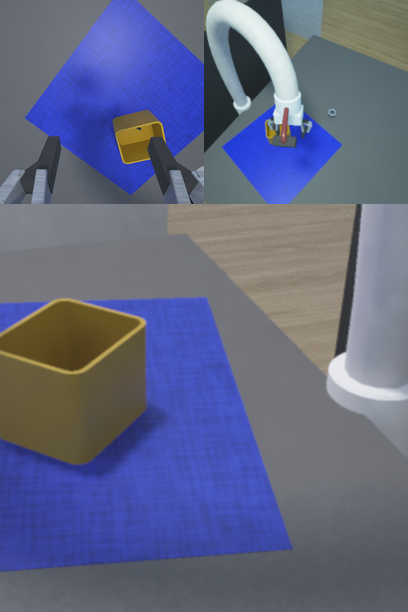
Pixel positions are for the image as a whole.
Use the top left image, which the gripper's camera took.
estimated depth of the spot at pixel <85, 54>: 397 mm.
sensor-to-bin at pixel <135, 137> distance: 456 mm.
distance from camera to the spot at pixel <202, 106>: 438 mm.
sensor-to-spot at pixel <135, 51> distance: 398 mm.
